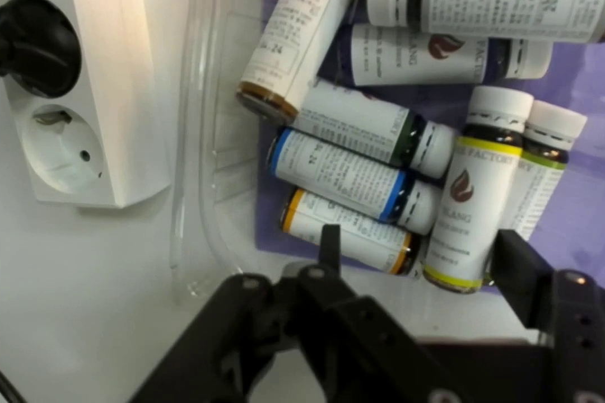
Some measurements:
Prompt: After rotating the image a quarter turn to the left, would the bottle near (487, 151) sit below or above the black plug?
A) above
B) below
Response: A

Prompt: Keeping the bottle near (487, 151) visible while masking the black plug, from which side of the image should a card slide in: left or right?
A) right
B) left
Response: B

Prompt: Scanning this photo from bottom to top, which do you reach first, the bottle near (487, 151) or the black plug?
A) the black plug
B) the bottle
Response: B

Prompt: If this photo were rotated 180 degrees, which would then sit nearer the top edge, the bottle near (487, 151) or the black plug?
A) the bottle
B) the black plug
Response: A

